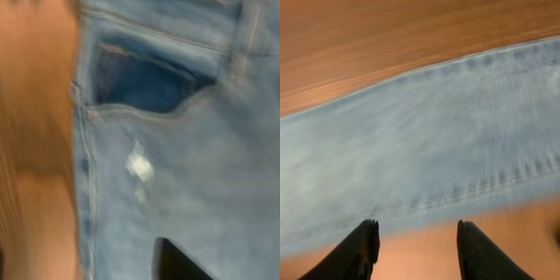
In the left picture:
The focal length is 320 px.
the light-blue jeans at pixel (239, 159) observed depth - 26.2 centimeters
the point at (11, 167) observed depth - 22.0 centimeters
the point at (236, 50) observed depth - 22.9 centimeters
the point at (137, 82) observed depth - 21.8 centimeters
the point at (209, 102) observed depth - 23.8 centimeters
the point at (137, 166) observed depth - 24.3 centimeters
